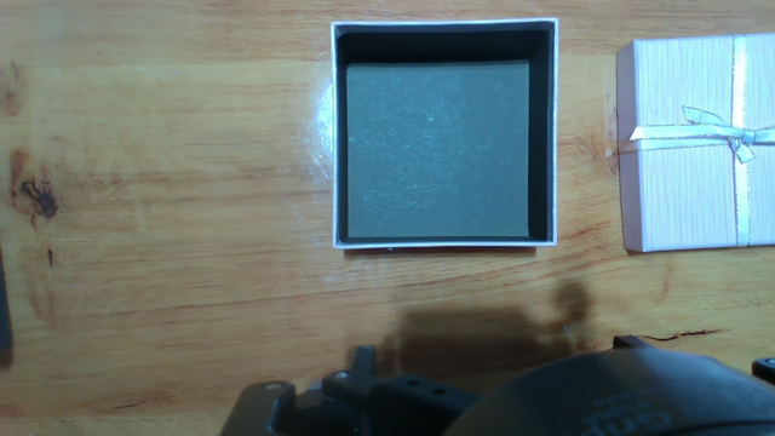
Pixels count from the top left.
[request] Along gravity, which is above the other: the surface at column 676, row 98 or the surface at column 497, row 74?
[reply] The surface at column 676, row 98
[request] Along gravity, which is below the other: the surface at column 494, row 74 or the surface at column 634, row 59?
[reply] The surface at column 494, row 74
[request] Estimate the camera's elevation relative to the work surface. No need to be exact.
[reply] Approximately 426 millimeters
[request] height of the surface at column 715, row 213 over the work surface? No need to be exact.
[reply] Approximately 33 millimeters
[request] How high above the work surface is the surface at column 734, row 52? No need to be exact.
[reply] Approximately 35 millimeters
